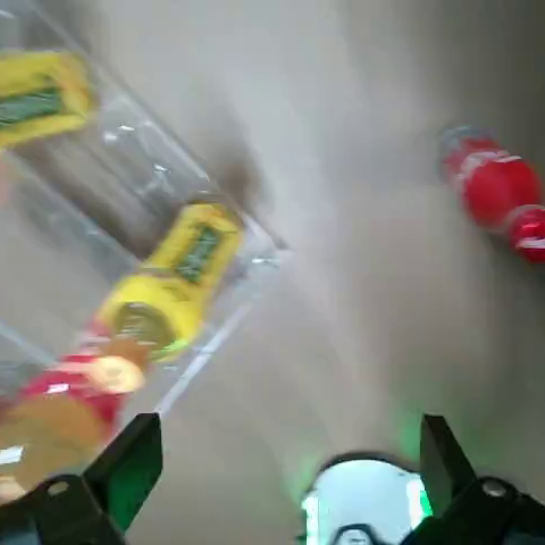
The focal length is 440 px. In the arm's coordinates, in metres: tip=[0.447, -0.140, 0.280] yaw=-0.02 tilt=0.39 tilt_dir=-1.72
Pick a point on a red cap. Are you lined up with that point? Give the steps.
Red cap: pixel (538, 233)
Where the gripper would land: (330, 178)
Offset right in the image ~ 0.116 m
Offset up in the image ~ 0.028 m, ignoring height (the point only appears below the landing spot because of the viewpoint)
Image right, in the arm's axes = (cos(yaw), sin(yaw)) = (cos(-0.02), sin(-0.02)) = (1.000, -0.020)
Image up, in the arm's axes = (-sin(yaw), cos(yaw)) = (0.020, 1.000)
Move = offset right * image right + offset up * image up = 0.116 * (1.000, -0.020) + 0.028 * (0.020, 1.000) = (0.117, 0.026) m
Target = tip + move = (0.447, -0.140) + (0.117, 0.026) = (0.564, -0.114) m
Distance to move = sqrt(0.117**2 + 0.026**2) = 0.120 m
Lined up (within 0.02 m)? 0.120 >= 0.02, so no
